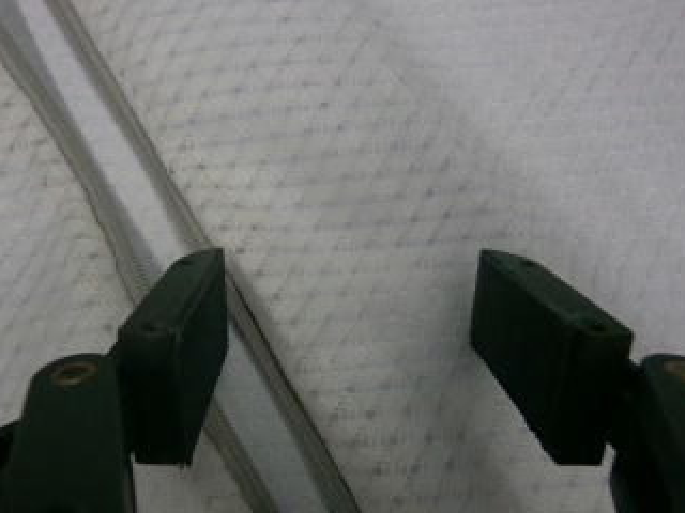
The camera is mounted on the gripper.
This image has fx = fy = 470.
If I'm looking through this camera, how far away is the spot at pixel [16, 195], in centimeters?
10.7 centimeters
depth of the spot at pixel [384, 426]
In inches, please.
4.0 inches
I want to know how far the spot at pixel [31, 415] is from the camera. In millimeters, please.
52 millimeters
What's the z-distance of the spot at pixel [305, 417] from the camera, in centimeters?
10.0 centimeters
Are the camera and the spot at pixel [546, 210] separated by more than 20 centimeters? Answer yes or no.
no
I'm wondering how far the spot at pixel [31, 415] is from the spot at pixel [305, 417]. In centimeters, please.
5.8 centimeters
